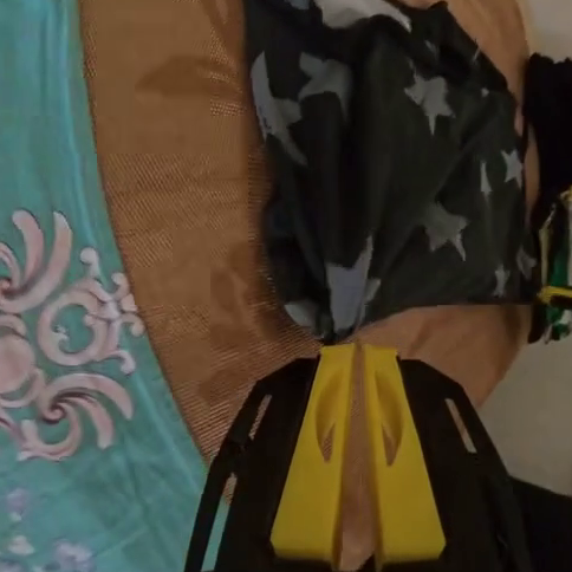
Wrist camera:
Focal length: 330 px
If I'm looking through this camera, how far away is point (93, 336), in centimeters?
15.7 centimeters
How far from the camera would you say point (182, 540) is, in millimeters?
170 millimeters
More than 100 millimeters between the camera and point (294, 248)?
Yes
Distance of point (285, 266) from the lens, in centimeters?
21.5 centimeters
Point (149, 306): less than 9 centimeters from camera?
No
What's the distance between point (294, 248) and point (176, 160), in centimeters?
8.9 centimeters
